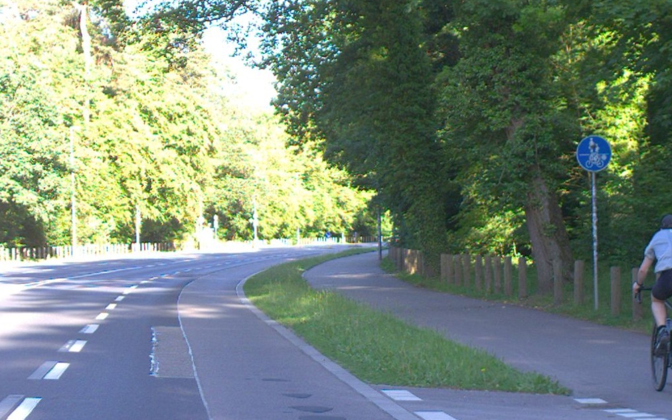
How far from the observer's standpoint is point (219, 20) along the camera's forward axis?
206 ft

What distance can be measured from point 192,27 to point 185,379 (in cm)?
4027

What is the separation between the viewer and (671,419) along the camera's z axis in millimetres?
18848

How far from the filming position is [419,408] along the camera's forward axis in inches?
787

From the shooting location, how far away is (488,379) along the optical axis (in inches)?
906

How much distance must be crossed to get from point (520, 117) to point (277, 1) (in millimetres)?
22036

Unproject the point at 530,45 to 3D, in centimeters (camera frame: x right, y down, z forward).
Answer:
(362, -304, 4270)

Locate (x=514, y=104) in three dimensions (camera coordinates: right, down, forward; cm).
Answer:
(339, -199, 4353)

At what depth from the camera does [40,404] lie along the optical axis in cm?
2024

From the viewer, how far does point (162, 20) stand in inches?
2492

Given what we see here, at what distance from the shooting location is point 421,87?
196 feet

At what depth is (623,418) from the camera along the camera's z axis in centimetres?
1915

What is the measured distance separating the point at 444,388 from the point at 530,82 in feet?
67.1

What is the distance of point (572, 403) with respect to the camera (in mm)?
21021

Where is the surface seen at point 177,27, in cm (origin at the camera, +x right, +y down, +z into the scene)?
(-441, -507, 6356)
